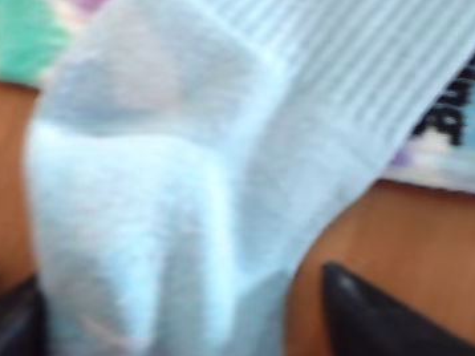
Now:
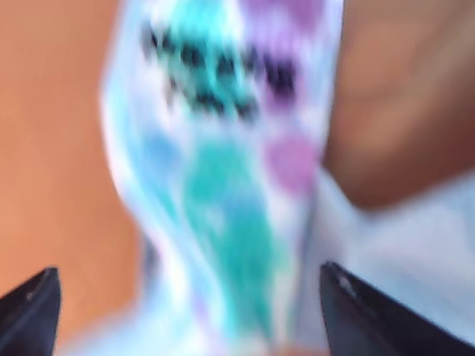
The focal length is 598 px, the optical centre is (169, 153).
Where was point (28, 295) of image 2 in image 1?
on the gripper
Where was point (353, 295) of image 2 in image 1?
on the gripper
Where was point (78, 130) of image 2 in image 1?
out of view
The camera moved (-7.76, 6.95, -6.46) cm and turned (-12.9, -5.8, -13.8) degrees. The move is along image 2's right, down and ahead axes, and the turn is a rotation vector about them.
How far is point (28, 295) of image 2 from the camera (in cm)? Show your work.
Same point in image 1: it moves with the camera, so can't triangulate
Estimated depth ≈ 11.5 cm
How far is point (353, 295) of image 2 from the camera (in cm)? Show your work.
Same point in image 1: it moves with the camera, so can't triangulate
Estimated depth ≈ 11.3 cm
